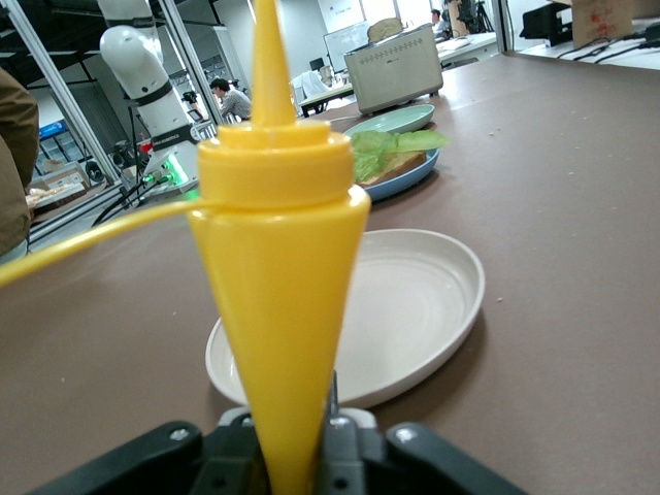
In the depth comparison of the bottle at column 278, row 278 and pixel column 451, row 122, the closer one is the bottle at column 278, row 278.
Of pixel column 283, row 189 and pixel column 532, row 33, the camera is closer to pixel column 283, row 189.
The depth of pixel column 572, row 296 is 246 millimeters.
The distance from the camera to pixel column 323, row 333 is 89 millimeters.
